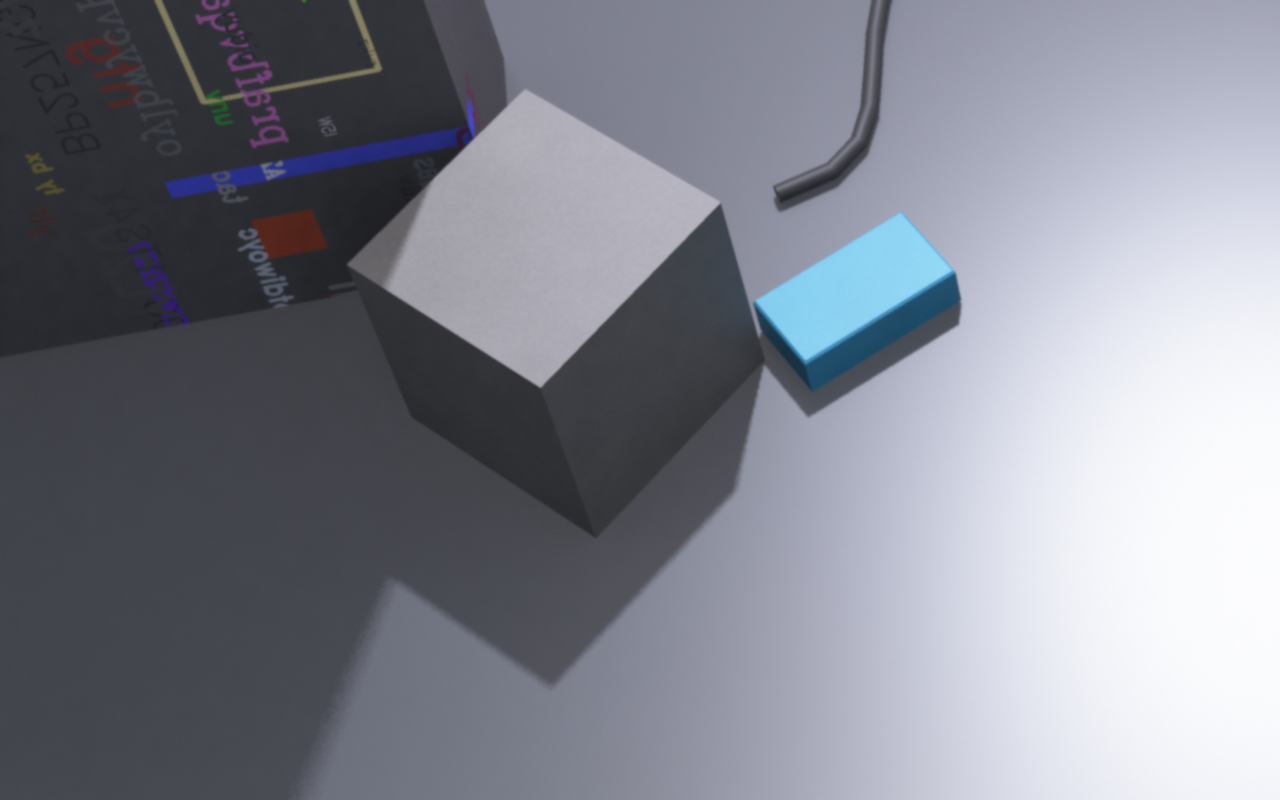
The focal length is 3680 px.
Give me the depth of the cube located at (560, 310). (Unit: inches) Use a full sentence.
The distance from the camera to the cube located at (560, 310) is 26.4 inches.

How far is the block located at (857, 301) from me, looking through this camera (inches)? Use a full sentence.
By my estimate, the block located at (857, 301) is 28.0 inches from the camera.

What distance is there between the block located at (857, 301) and the point at (271, 304) (inches)? Use a full sentence.
The straight-line distance between the block located at (857, 301) and the point at (271, 304) is 4.8 inches.

What is the distance between the point at (543, 380) and the point at (345, 123), measured point to point (inches)? Use a full sentence.
Taking depth into account, the point at (543, 380) and the point at (345, 123) are 3.0 inches apart.

The cube located at (560, 310) is how far from the point at (52, 207) (inches)? Use a full sentence.
The vector from the point at (52, 207) to the cube located at (560, 310) has a length of 4.4 inches.

How far off is the point at (857, 324) from the point at (141, 48) (inches)? Use a full sentence.
A straight line from the point at (141, 48) to the point at (857, 324) would be 5.7 inches long.

What distance is the point at (345, 123) from the camera at (inches)? Use a full sentence.
Along the camera's viewing axis, the point at (345, 123) is 27.8 inches out.

